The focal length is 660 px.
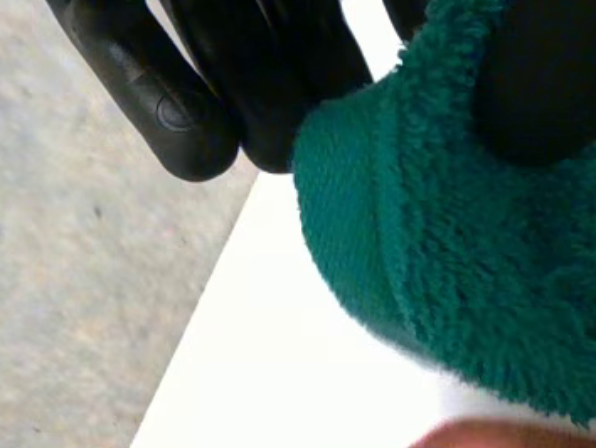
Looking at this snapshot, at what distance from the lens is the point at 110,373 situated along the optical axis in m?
0.511

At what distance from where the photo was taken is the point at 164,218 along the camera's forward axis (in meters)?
0.521

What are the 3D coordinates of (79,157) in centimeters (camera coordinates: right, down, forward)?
(-15.7, -4.9, 49.3)

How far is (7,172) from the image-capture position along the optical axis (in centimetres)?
47.2

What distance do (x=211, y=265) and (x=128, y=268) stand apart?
0.064 m

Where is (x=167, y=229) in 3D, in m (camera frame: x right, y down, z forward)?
(-0.099, 0.004, 0.523)

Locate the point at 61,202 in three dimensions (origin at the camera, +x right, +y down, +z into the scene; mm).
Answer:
(-168, -16, 488)

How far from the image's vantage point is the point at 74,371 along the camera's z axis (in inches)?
19.67

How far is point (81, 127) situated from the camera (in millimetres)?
492

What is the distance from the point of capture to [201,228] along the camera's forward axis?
1.754ft

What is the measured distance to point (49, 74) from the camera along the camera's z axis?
1.579 feet

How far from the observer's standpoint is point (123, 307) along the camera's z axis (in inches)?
20.14

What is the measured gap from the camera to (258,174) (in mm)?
556
